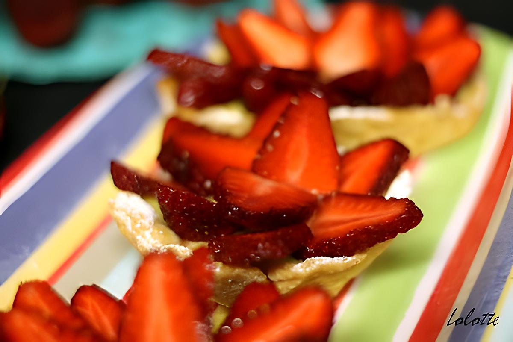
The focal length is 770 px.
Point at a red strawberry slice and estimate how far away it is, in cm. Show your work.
Location: (358, 223)
Endpoints: (313, 234), (418, 208)
Span in the image = sqrt((418 - 313)^2 + (234 - 208)^2) = 108 px
Actual span: about 2.9 cm
Distance = focal length * actual span / span in the image = 770 * 2.9 / 108 = 20.7 cm
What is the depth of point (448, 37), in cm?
28.0
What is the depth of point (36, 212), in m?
0.24
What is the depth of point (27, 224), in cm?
23.2
